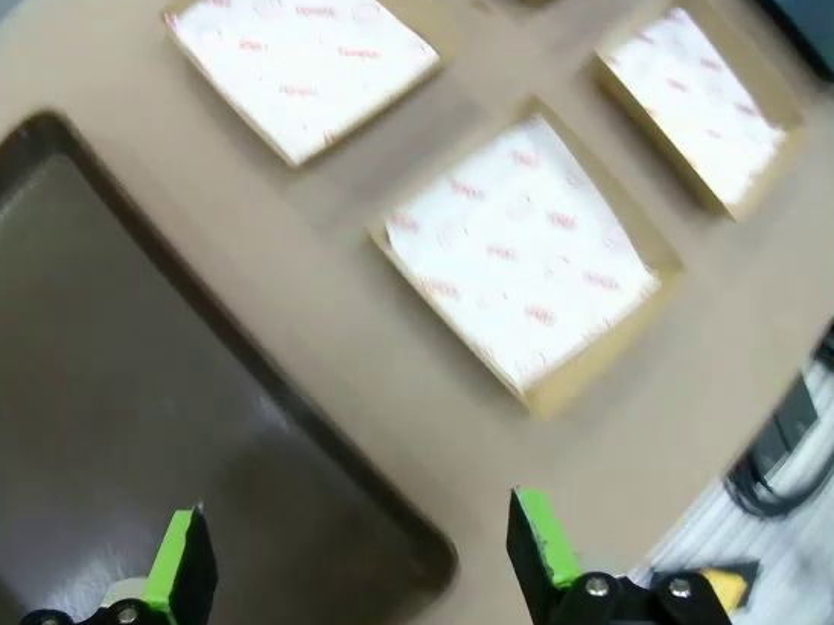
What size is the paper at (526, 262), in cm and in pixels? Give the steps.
True size ≈ 13.2 cm
Edges: (457, 168), (586, 345)
Apparent size = √((586 − 457)² + (345 − 168)²) = 219 px
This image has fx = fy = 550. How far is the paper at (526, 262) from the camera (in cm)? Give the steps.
Distance from the camera = focal length × true size / apparent size = 550 × 13.2 / 219 = 33.2 cm
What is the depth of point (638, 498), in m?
0.321
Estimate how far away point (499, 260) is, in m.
0.318
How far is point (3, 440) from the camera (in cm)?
29.6
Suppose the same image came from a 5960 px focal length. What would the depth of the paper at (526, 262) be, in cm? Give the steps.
Distance from the camera = focal length × true size / apparent size = 5960 × 13.2 / 219 = 359.2 cm
